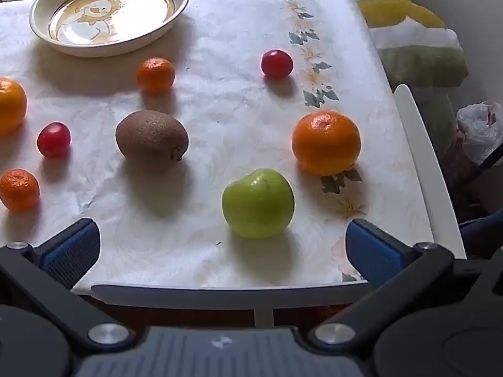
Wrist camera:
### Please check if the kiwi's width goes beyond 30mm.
yep

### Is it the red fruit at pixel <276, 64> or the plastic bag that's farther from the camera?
the plastic bag

